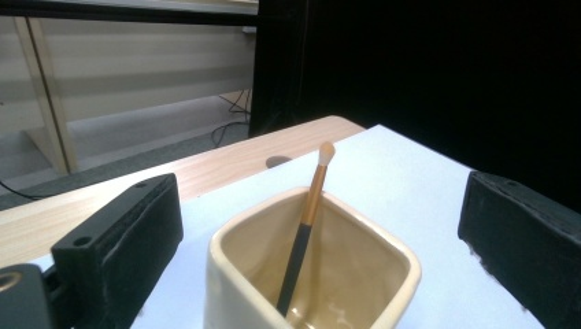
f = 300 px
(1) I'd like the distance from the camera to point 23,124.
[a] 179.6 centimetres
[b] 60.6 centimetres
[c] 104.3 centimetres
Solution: [c]
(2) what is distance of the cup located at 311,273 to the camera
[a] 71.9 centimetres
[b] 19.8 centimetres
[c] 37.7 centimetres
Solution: [b]
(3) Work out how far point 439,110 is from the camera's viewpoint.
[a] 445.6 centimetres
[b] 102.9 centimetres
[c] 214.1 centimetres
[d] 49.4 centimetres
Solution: [b]
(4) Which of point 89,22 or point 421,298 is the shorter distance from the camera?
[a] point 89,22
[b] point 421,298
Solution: [b]
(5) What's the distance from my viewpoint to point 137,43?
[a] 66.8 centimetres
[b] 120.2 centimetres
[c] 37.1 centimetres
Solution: [b]
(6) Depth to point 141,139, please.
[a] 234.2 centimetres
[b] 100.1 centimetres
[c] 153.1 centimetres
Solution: [c]
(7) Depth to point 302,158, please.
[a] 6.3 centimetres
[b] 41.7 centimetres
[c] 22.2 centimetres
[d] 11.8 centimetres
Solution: [b]
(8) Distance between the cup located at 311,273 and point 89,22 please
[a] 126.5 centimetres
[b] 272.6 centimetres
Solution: [a]
